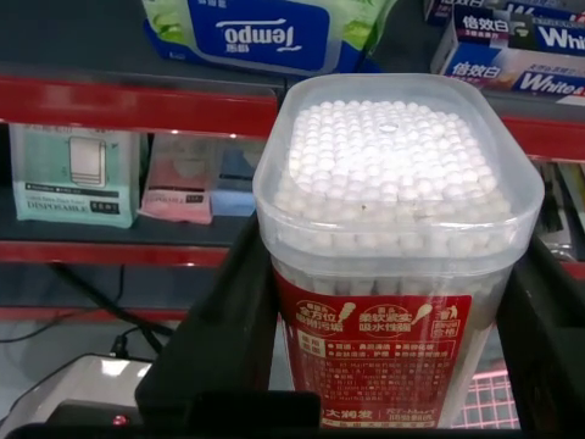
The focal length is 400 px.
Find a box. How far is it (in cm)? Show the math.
Pixel: (584, 65)
Endpoints: (566, 102), (577, 24)
Apparent size = √((577 − 566)² + (102 − 24)²) = 79 px
Actual size ≈ 6.5 cm
Distance = focal length × actual size / apparent size = 400 × 6.5 / 79 = 32.9 cm
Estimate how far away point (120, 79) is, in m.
0.315
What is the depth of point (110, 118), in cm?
33.3
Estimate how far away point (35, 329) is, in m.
1.068
